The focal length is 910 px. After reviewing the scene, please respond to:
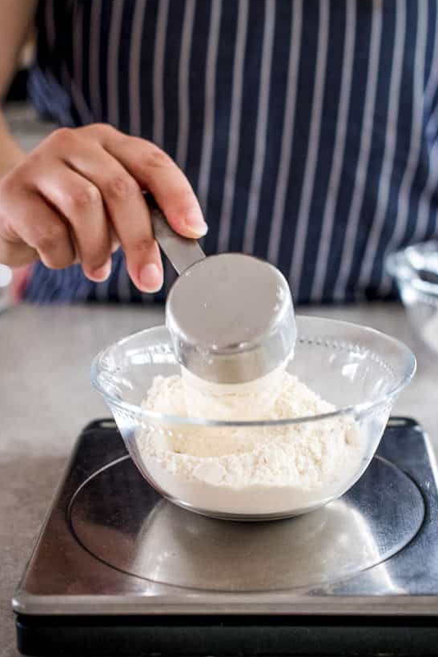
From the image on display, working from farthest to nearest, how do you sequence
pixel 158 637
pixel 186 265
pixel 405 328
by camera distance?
pixel 405 328, pixel 186 265, pixel 158 637

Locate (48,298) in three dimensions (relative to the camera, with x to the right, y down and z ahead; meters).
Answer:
(-0.24, -0.04, 1.26)

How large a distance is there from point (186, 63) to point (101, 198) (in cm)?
52

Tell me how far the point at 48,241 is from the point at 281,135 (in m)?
0.52

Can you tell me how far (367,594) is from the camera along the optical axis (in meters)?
0.51

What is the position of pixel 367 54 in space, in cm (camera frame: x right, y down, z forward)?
(19, -35, 116)

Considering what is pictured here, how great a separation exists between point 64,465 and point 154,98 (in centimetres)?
58

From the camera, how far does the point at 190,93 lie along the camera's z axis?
1.17 m

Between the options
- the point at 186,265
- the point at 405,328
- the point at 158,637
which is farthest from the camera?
the point at 405,328

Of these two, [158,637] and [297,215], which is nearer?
[158,637]

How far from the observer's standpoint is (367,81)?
117 cm

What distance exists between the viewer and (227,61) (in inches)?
45.7

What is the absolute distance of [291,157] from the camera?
119 centimetres

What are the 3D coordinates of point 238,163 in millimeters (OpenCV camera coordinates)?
(25, -216, 1193)

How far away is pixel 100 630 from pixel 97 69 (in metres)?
0.85

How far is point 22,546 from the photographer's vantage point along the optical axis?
0.65m

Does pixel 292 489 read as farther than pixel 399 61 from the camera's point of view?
No

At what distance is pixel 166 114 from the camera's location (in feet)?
3.89

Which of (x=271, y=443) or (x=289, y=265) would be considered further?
(x=289, y=265)

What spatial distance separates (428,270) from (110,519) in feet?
2.26

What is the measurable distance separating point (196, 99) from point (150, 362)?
543mm

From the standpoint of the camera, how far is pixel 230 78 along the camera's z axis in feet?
3.82

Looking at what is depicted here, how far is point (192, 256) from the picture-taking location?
65cm
